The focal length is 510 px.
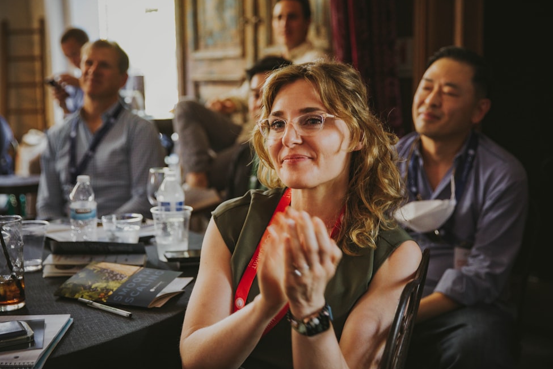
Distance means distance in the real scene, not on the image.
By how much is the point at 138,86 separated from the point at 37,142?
3.93 ft

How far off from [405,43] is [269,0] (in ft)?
4.19

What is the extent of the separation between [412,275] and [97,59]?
6.60 ft

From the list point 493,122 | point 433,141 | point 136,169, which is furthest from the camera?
point 493,122

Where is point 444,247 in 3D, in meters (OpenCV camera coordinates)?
(0.62, 0.23, 1.87)

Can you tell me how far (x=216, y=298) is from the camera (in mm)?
1126

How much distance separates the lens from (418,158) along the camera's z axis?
6.57 ft

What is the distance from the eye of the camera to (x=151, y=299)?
47.1 inches

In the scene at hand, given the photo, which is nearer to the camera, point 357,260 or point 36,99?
point 357,260

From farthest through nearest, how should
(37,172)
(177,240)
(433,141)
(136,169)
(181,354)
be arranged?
(37,172)
(136,169)
(433,141)
(177,240)
(181,354)

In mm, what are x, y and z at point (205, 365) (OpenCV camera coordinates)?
(-145, 366, 1035)

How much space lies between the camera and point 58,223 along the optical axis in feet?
6.40

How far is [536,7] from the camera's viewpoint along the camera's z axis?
2994 millimetres

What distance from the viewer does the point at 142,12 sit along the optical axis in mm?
6208

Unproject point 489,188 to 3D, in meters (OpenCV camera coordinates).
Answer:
(0.76, 0.02, 1.81)

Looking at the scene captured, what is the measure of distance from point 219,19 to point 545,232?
9.67ft

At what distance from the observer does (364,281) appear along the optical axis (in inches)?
43.1

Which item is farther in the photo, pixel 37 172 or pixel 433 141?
pixel 37 172

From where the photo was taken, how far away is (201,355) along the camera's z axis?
1037 mm

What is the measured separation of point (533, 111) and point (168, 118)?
2.76 metres

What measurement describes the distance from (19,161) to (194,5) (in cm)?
226

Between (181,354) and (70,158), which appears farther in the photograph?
(70,158)

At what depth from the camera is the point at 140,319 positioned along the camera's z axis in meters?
1.13
